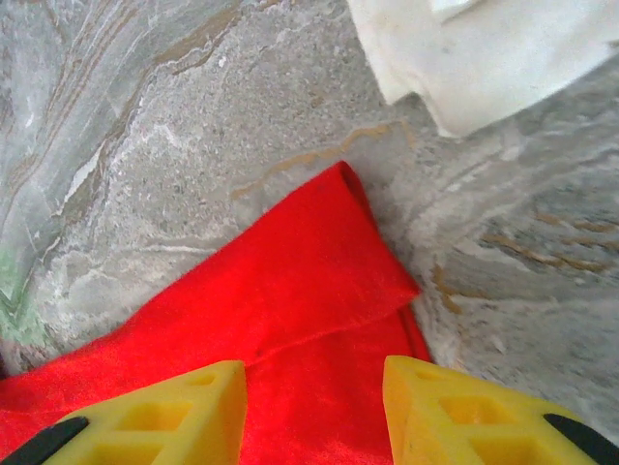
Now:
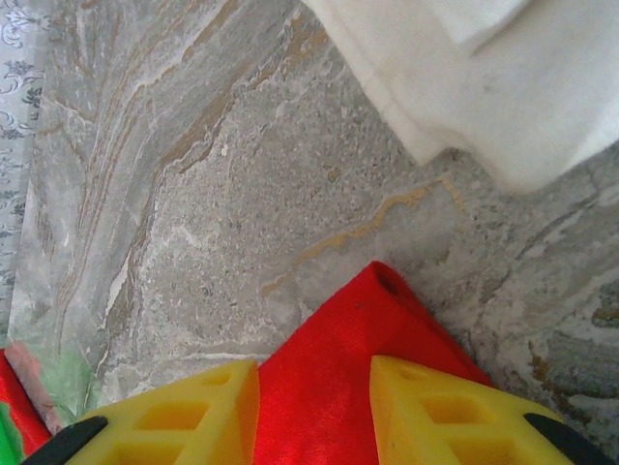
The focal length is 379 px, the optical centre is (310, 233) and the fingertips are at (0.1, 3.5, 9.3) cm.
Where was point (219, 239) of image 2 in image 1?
[200, 142]
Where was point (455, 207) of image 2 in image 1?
[405, 145]
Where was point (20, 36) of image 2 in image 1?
out of view
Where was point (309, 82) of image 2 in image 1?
[312, 17]
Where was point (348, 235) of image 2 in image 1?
[318, 155]
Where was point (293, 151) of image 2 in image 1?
[285, 75]
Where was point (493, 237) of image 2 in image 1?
[427, 173]
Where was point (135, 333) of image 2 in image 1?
[95, 222]
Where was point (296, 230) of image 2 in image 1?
[274, 144]
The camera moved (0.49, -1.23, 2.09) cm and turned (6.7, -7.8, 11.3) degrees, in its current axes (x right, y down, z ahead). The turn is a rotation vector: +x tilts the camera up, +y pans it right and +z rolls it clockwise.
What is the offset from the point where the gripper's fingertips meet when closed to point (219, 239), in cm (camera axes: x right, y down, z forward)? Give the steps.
Same point in image 1: (200, 142)
Lens distortion: small
With the camera's turn undone = (200, 142) rotated by (-6.7, 7.8, -11.3) degrees = (245, 207)
Parallax in y = 207 - 239 = -32 px
Pixels from centre = 207 - 233 = -26 px
Depth = (focal length × move down - pixels from centre × move ahead) / parallax = (379 × (-1.23) - (-26) × 2.09) / (-32) = (-466.17 - (-54.34)) / (-32) = -411.83 / (-32) = 12.9 cm
Right of the camera = (x - centre x) × depth / focal length = (219 - 310) × 12.9 / 379 = -3.1 cm
Down from the camera = (y - centre y) × depth / focal length = (239 - 233) × 12.9 / 379 = 0.2 cm
Offset = (right, down, depth) - fingertips = (-3.1, 0.2, 12.9) - (0.1, 3.5, 9.3) = (-3.2, -3.3, 3.6) cm
Between the fingers? no
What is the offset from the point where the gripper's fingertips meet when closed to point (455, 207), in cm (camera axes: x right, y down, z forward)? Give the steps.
Same point in image 1: (405, 145)
Lens distortion: small
With the camera's turn undone = (405, 145) rotated by (-6.7, 7.8, -11.3) degrees = (443, 166)
Parallax in y = 166 - 207 = -41 px
Pixels from centre = 166 - 233 = -67 px
Depth = (focal length × move down - pixels from centre × move ahead) / parallax = (379 × (-1.23) - (-67) × 2.09) / (-41) = (-466.17 - (-140.03)) / (-41) = -326.14 / (-41) = 8.0 cm
Right of the camera = (x - centre x) × depth / focal length = (455 - 310) × 8.0 / 379 = 3.1 cm
Down from the camera = (y - centre y) × depth / focal length = (207 - 233) × 8.0 / 379 = -0.5 cm
Offset = (right, down, depth) - fingertips = (3.1, -0.5, 8.0) - (0.1, 3.5, 9.3) = (3.0, -4.0, -1.3) cm
Between the fingers? no
